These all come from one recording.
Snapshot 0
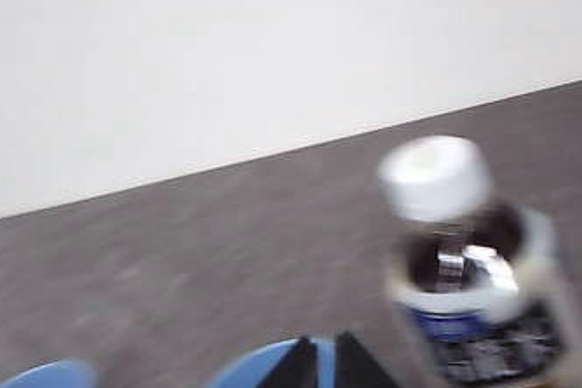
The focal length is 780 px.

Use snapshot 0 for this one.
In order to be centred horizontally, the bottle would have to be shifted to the left.
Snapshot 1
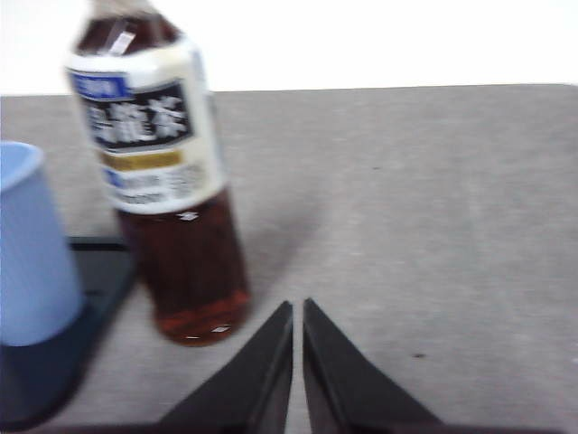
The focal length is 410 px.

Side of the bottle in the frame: left.
